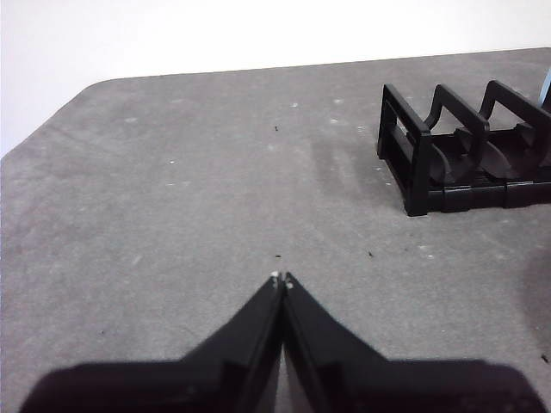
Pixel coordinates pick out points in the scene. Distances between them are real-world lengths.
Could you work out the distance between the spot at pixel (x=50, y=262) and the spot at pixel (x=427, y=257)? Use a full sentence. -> The direct distance between the spot at pixel (x=50, y=262) and the spot at pixel (x=427, y=257) works out to 30.2 centimetres.
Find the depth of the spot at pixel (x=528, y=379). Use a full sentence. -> The distance between the lens and the spot at pixel (x=528, y=379) is 21.6 centimetres.
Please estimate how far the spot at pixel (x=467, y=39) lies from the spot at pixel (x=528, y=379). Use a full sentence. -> As the crow flies, the spot at pixel (x=467, y=39) to the spot at pixel (x=528, y=379) is 67.7 centimetres.
